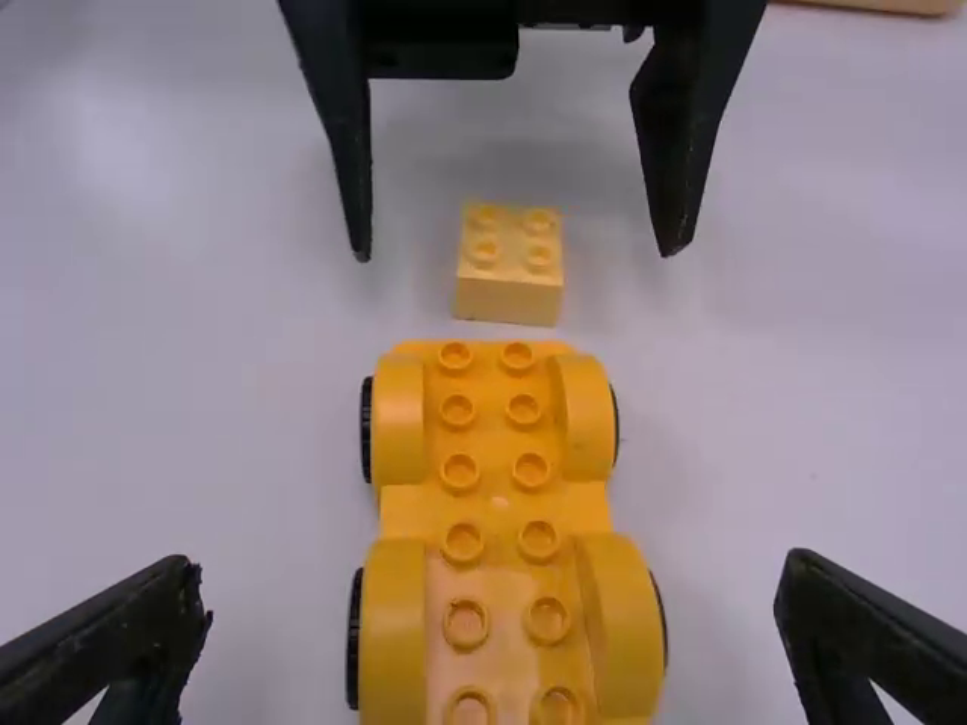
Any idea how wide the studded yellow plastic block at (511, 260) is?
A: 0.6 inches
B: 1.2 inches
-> B: 1.2 inches
